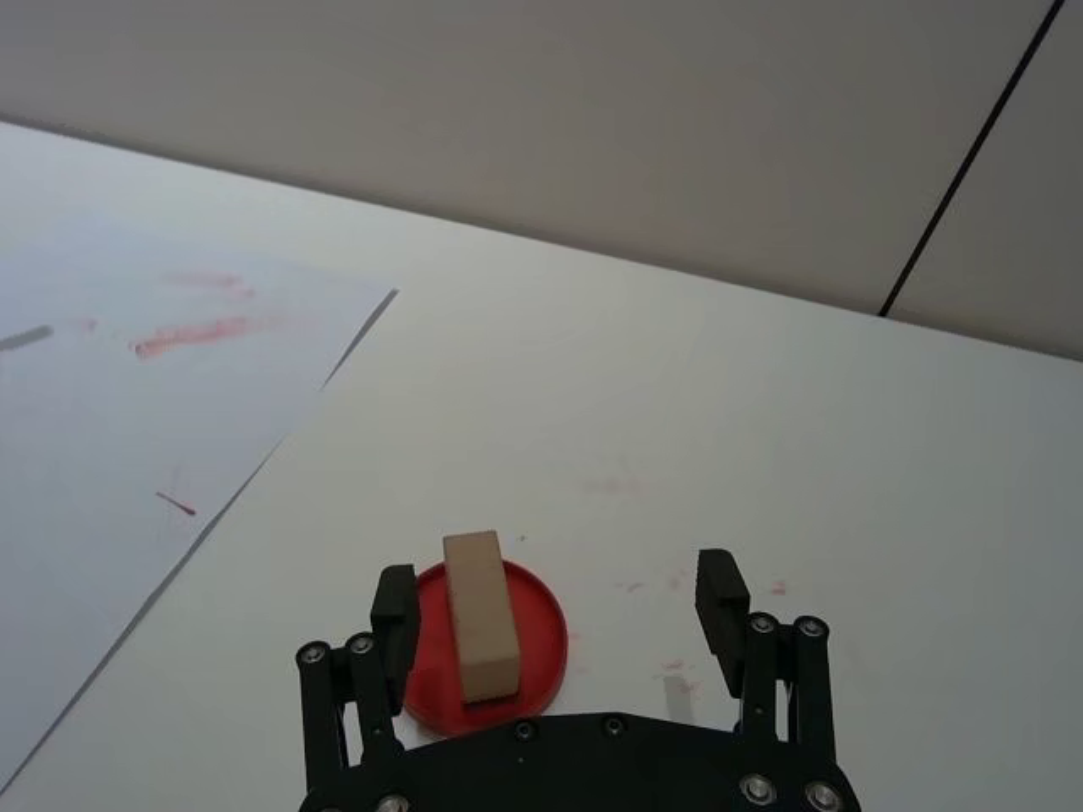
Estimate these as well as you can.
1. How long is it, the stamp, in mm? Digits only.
51
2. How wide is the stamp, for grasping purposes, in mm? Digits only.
18
